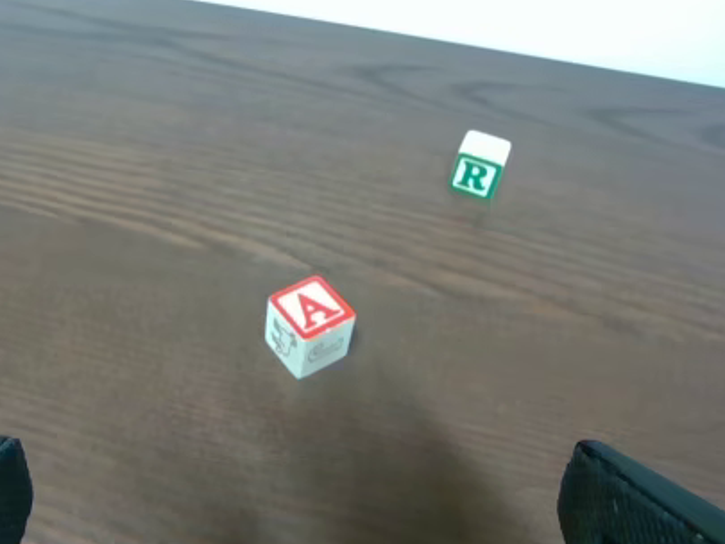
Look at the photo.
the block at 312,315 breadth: 4.1 cm
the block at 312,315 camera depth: 26.2 cm
